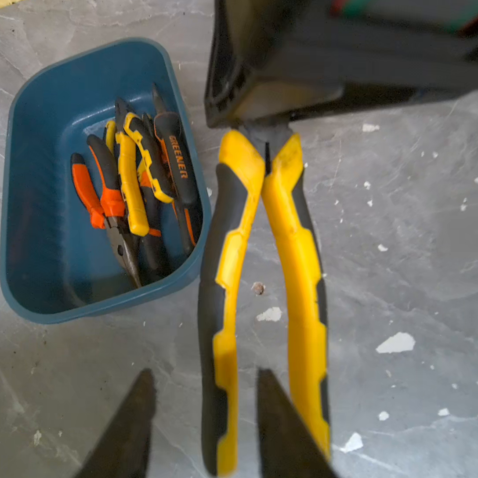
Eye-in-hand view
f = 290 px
> In the image, going from the orange-and-grey pliers at 105,207 to the dark teal storage box at 64,280, is the direction up or down?
[A] up [B] down
[B]
> State whether the orange-and-grey pliers at 105,207 appears to the right or left of the fingertips in the image.
[A] left [B] right
[A]
> From the dark teal storage box at 64,280, is the gripper toward the left or right edge of the image?
[A] left [B] right
[B]
